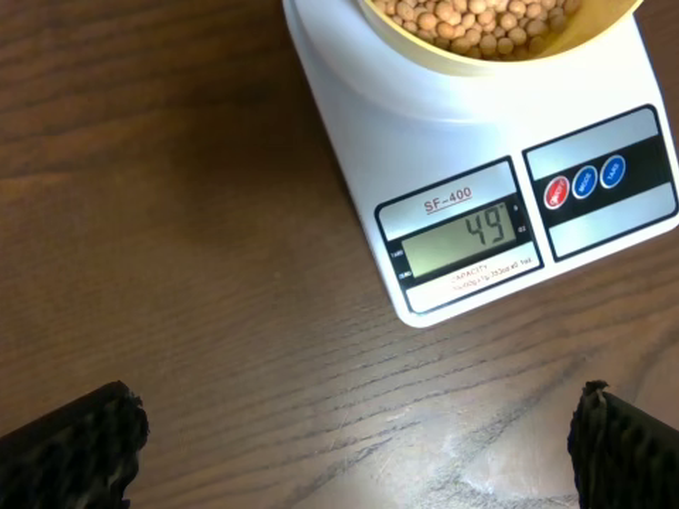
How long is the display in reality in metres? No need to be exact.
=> 0.05
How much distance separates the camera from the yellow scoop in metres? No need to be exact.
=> 0.15
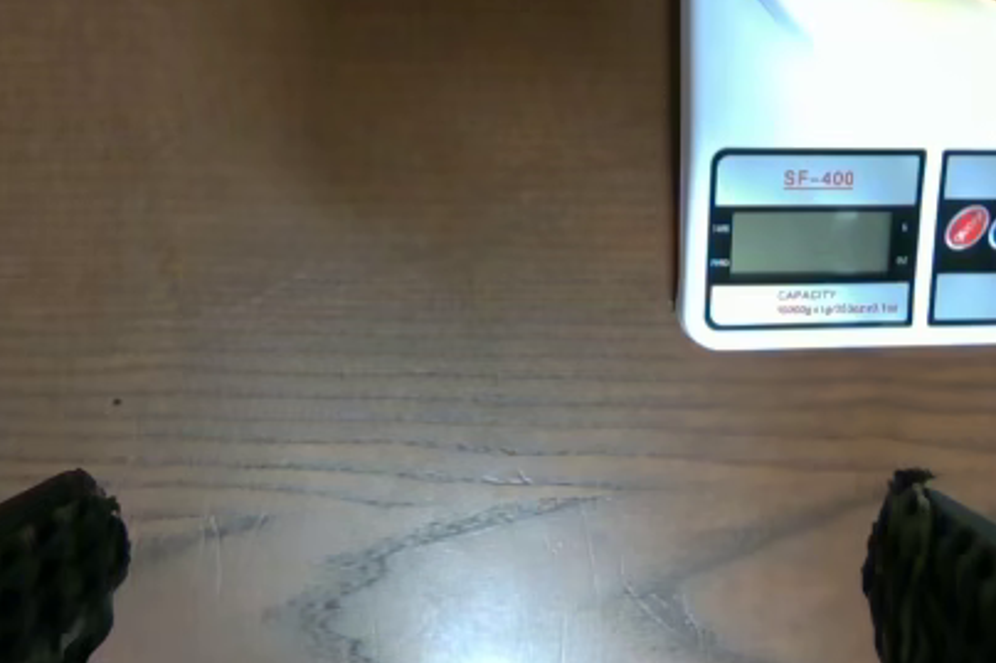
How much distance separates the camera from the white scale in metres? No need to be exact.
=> 0.24
